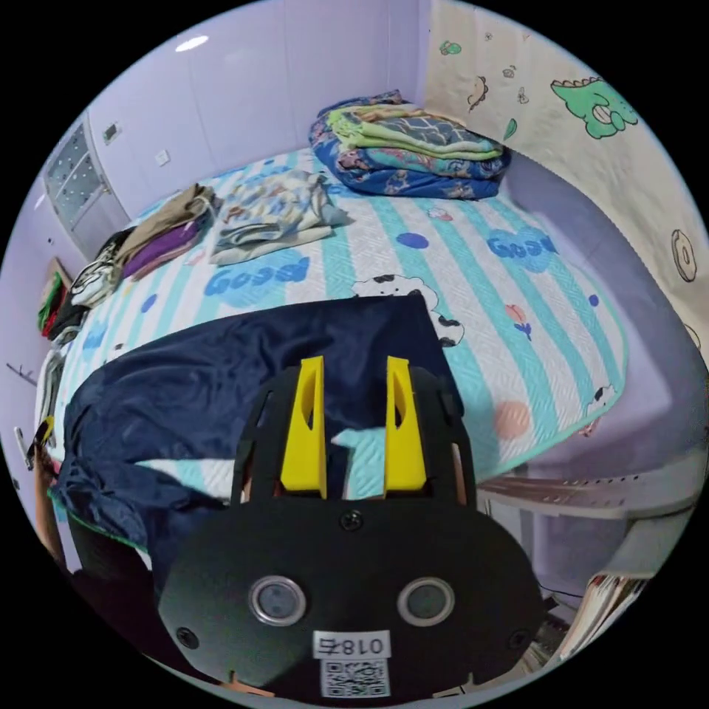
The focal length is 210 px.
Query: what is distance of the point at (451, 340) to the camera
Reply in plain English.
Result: The point at (451, 340) sits about 31.6 cm away.
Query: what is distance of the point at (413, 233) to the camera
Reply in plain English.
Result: The point at (413, 233) sits about 44.2 cm away.
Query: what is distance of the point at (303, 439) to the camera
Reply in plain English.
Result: The point at (303, 439) sits about 7.2 cm away.
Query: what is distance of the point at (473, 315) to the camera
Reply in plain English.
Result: The point at (473, 315) sits about 34.3 cm away.
